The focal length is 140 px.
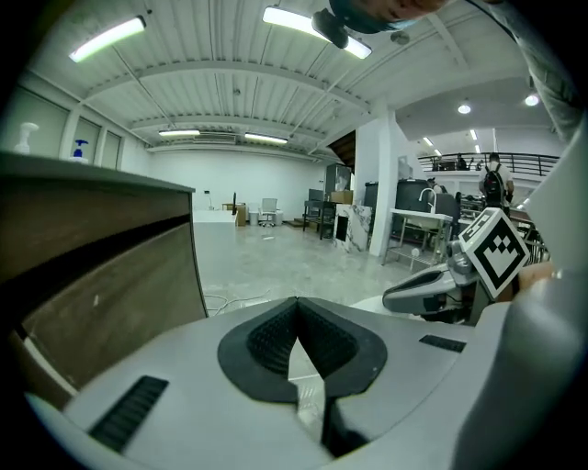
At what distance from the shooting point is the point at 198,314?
327mm

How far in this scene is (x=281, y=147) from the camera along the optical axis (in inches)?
176.78

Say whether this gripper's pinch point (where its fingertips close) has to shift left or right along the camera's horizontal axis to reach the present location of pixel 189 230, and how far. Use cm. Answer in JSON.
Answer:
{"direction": "left", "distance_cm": 29.4}

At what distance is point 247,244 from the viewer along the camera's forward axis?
2369 mm

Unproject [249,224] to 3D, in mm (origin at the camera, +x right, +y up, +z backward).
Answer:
(-1486, 223, -4490)

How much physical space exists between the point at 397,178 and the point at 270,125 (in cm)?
313.4

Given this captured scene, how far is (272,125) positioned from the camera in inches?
118.55

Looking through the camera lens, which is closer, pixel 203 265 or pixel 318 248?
pixel 203 265

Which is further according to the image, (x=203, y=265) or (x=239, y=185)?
(x=239, y=185)

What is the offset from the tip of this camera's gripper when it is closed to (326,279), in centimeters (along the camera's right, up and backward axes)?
(32.2, -44.1, -124.2)

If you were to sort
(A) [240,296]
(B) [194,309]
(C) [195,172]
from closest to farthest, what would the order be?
(B) [194,309] < (A) [240,296] < (C) [195,172]

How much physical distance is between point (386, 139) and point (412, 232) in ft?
5.24

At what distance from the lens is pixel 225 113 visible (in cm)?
250.5

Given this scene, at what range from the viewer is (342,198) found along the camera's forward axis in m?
3.05

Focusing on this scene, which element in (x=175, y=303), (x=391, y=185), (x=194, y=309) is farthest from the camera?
(x=391, y=185)

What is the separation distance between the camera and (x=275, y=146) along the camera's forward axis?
443.5 cm

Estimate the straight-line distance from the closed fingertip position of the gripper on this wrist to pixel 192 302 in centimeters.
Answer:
36.9

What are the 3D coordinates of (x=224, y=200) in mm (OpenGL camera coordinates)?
(-2372, 1045, -4403)

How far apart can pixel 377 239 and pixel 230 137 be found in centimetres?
460.5

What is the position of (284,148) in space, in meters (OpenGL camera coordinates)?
(-0.350, 2.961, -4.522)

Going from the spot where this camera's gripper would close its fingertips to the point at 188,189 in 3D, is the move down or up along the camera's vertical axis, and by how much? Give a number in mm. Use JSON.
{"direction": "up", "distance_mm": 155}

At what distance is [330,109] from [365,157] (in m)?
1.31

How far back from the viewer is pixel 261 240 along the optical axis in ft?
8.77

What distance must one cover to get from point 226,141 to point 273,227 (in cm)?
302.2

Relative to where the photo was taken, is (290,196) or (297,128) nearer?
(297,128)

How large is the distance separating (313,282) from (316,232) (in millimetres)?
2568

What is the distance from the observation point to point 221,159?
4070mm
